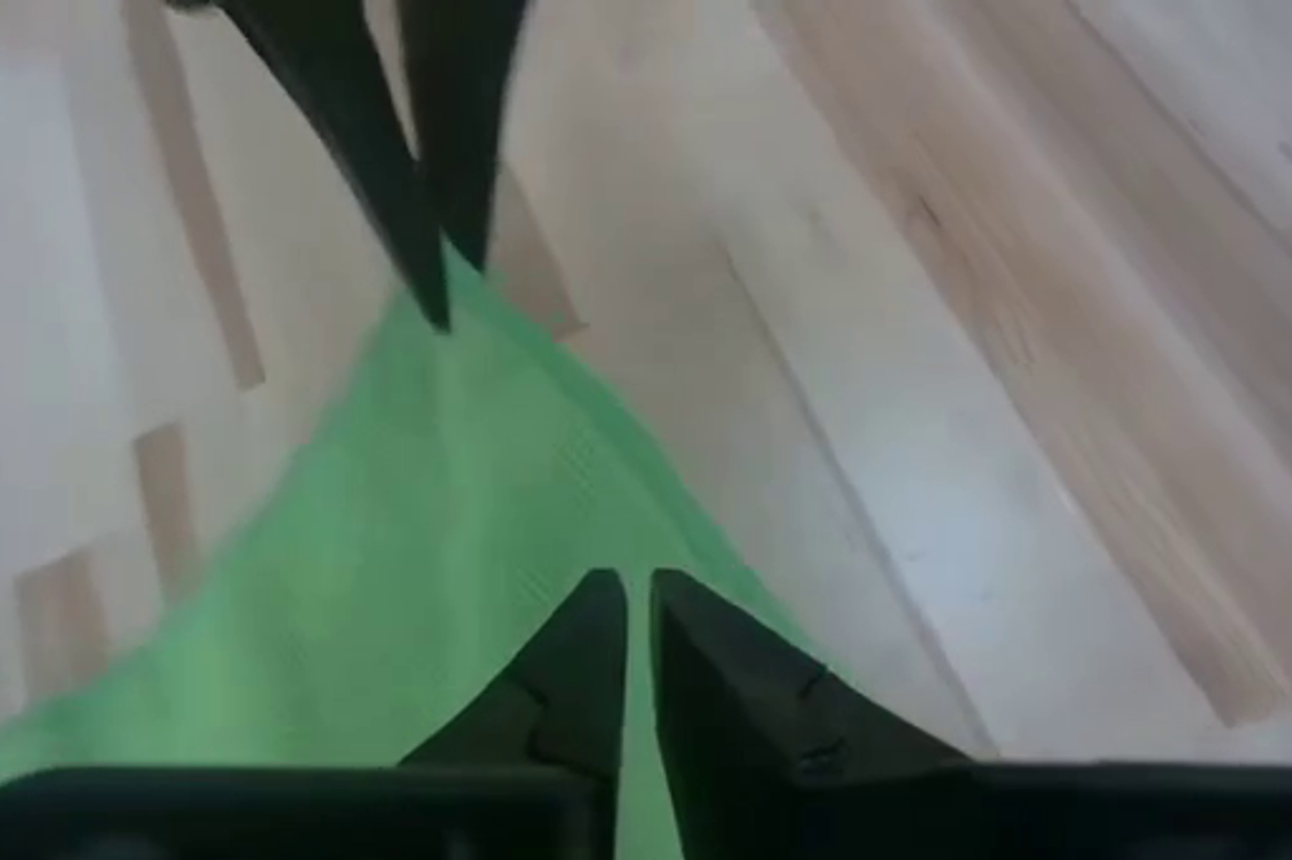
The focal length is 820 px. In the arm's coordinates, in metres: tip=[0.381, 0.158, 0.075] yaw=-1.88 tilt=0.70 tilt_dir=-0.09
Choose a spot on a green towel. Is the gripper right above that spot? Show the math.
Green towel: pixel (483, 482)
Where the gripper would land: (668, 656)
Gap right in the image ≈ -0.044 m
Gap up in the image ≈ 0.043 m
Image right, in the arm's axes = (cos(yaw), sin(yaw)) = (cos(-1.88), sin(-1.88)) = (-0.304, -0.953)
Image up, in the arm's axes = (-sin(yaw), cos(yaw)) = (0.953, -0.304)
Move = gap right × image right + gap up × image up = -0.044 × (-0.304, -0.953) + 0.043 × (0.953, -0.304) = (0.054, 0.029) m
Goal = tip + move = (0.381, 0.158) + (0.054, 0.029) = (0.435, 0.187) m
Length of the move = √(0.054² + 0.029²) = 0.061 m
Lined up (within 0.02 m)? 0.061 ≥ 0.02, so no
